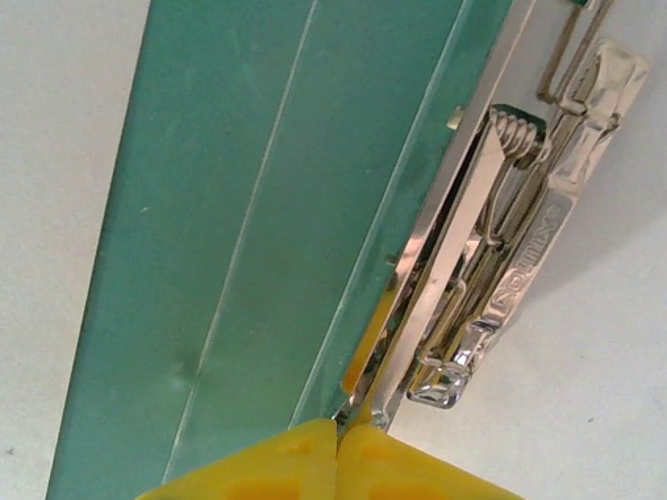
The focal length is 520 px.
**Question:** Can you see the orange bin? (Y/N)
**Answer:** N

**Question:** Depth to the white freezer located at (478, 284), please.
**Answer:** This image doesn't seem to have a white freezer in it.

**Question:** What's the camera depth reading for the spot at (384, 480)?
**Answer:** 7.0cm

**Question:** I'd like the distance from the camera to the metal fastener located at (509, 259).
**Answer:** 8.6cm

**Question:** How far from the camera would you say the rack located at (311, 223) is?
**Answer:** This image doesn't seem to have a rack in it.

